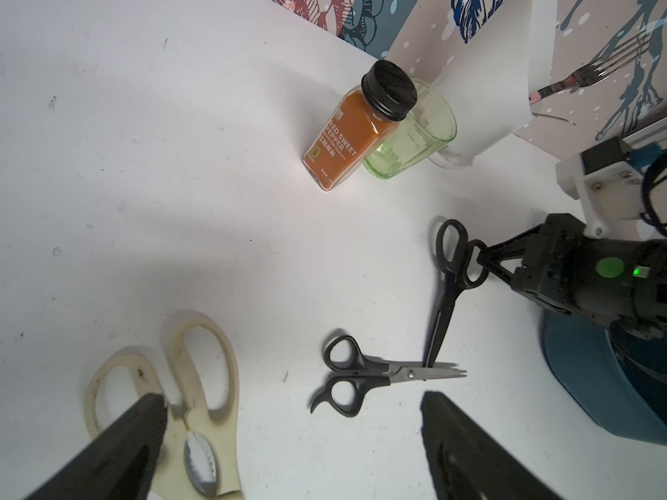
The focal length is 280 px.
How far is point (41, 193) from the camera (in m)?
0.18
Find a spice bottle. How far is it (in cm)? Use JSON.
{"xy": [370, 113], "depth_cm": 21.5}
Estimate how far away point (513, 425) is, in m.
0.28
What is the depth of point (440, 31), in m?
0.45
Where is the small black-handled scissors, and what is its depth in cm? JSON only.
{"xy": [367, 373], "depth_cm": 23.4}
